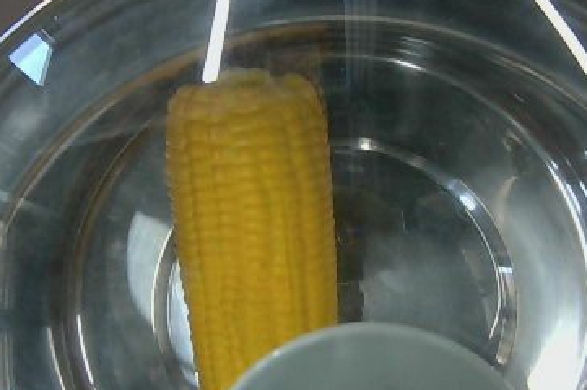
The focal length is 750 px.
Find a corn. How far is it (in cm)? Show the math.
Pixel: (252, 231)
Endpoints: (176, 250), (335, 237)
Span in the image = √((335 - 176)² + (250 - 237)²) = 160 px
Physical span ≈ 4.9 cm
Depth = focal length · physical span / span in the image = 750 · 4.9 / 160 = 23.0 cm
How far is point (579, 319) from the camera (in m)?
0.262
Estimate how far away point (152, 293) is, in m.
0.264
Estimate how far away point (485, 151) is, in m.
0.252
